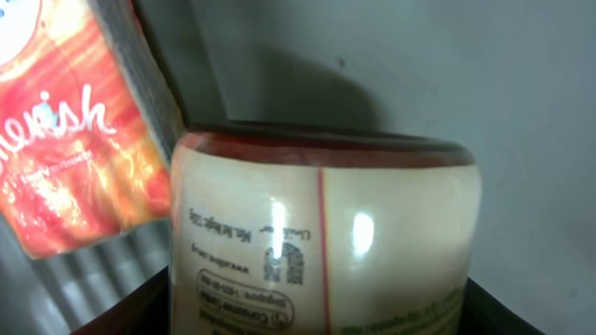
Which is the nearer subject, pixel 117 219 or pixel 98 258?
pixel 117 219

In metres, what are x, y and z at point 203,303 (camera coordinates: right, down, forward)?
(-0.019, 0.028, 0.061)

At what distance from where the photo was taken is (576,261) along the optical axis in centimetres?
11.2

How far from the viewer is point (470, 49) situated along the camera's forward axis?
0.101 m

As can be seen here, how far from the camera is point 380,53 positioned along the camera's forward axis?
4.01 inches

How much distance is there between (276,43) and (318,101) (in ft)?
0.079

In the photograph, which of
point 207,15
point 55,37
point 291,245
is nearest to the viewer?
point 291,245

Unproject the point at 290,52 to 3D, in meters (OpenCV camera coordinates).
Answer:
(-0.003, -0.039, 0.102)

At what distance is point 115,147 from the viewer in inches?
3.21

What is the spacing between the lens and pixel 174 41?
10.0cm

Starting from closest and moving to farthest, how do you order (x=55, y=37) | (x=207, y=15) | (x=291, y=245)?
(x=291, y=245) → (x=55, y=37) → (x=207, y=15)

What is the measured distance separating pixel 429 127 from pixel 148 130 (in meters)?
0.090

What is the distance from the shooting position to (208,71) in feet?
0.335

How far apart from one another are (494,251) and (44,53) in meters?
0.155

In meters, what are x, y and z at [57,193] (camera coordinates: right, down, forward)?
(-0.068, 0.007, 0.084)

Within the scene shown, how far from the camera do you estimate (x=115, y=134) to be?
8.1 cm

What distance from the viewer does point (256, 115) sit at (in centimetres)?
10.5

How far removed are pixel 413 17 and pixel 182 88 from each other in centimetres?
8.1

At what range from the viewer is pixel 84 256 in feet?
0.376

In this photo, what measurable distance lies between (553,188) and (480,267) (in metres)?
0.039

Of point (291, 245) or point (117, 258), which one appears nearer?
point (291, 245)

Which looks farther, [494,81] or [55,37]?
[494,81]

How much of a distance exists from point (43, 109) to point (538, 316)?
179mm
